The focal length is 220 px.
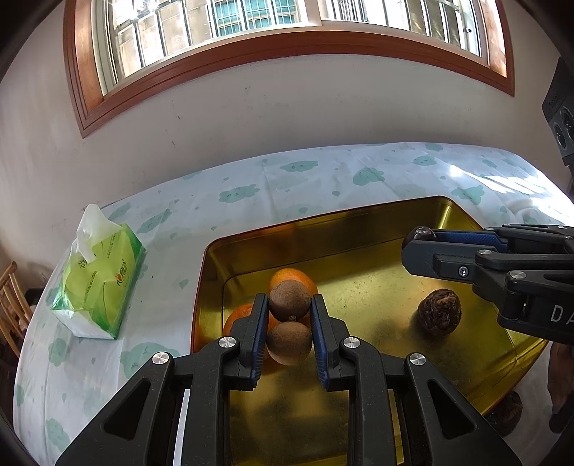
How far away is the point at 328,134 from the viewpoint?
1.713 feet

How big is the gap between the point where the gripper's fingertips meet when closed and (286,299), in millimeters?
22

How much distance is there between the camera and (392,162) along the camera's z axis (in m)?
0.36

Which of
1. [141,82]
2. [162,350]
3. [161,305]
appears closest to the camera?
[162,350]

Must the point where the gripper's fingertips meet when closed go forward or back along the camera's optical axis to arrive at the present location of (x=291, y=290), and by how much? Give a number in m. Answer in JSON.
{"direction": "back", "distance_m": 0.019}

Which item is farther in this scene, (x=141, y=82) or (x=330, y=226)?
(x=141, y=82)

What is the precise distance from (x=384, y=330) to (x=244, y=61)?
566 millimetres

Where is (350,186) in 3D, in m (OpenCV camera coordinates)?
(0.091, -0.081, 0.304)

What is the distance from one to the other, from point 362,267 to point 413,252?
9.0 cm

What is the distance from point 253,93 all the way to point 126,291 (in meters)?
0.49

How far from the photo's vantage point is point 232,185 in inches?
14.10

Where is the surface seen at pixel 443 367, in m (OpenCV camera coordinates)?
(0.114, 0.091, 0.112)

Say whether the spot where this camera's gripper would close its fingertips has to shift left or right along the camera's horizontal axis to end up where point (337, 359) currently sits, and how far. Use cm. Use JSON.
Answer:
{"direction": "right", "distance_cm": 1.9}

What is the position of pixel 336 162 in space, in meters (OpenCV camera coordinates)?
(0.087, -0.143, 0.370)

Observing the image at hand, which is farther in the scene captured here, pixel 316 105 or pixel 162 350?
pixel 316 105

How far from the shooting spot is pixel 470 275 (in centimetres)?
7.3

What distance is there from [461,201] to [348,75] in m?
0.40

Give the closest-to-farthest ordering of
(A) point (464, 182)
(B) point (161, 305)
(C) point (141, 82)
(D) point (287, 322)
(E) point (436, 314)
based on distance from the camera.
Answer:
1. (D) point (287, 322)
2. (E) point (436, 314)
3. (B) point (161, 305)
4. (A) point (464, 182)
5. (C) point (141, 82)

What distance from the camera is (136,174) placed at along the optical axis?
544 mm

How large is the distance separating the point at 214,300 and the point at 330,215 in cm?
11.6

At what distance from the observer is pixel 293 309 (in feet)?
0.35

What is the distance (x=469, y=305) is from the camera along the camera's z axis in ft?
0.46

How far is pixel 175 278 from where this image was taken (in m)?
0.22

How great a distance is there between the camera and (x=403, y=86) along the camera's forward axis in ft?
1.37

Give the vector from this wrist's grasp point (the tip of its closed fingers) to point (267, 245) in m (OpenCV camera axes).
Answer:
(-0.017, -0.032, 0.057)

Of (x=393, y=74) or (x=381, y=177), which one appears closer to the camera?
(x=381, y=177)

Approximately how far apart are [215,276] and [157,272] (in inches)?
4.33
